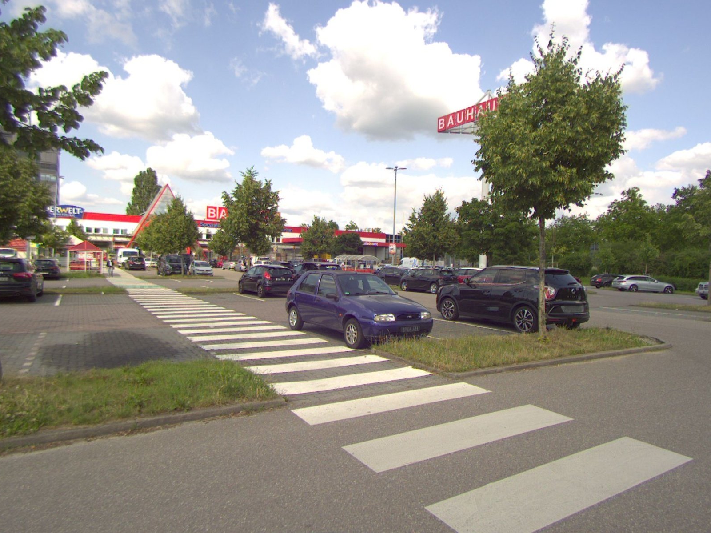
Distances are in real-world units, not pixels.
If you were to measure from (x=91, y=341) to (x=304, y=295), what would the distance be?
4.14m

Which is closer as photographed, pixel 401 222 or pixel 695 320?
pixel 695 320

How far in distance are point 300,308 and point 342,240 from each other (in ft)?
188

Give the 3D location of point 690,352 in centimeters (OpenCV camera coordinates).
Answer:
(611, 152, 836)

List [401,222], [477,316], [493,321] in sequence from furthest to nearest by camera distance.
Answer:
1. [401,222]
2. [477,316]
3. [493,321]

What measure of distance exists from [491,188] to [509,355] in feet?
9.53

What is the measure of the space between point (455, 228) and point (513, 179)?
2763 cm

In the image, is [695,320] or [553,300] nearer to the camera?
[553,300]

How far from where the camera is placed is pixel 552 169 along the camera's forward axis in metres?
8.23

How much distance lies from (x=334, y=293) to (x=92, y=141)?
5.00 meters

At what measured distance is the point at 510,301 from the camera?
36.4 feet

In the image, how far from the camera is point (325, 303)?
28.7ft

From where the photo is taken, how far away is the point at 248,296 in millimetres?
18035

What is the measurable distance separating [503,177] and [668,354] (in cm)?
416

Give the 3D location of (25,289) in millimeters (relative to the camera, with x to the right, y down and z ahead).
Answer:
(-10937, 725, 13888)

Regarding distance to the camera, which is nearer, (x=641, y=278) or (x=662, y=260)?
(x=641, y=278)

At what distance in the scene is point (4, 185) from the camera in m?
16.3

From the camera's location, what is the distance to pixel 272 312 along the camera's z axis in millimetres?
12894

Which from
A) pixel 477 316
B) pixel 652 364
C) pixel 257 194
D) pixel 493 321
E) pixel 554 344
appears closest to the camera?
pixel 652 364

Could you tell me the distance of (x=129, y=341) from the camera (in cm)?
764

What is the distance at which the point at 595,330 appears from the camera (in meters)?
9.84

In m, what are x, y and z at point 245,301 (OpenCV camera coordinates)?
(-4.08, 1.25, 15.89)

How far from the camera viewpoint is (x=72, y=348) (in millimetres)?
6846
